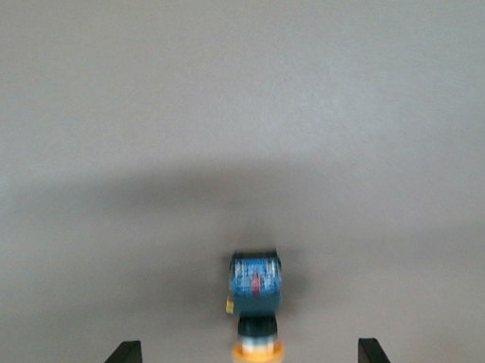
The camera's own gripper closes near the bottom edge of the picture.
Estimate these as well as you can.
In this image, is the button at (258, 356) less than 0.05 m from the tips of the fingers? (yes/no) no
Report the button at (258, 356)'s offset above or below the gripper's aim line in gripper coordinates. down 0.053 m
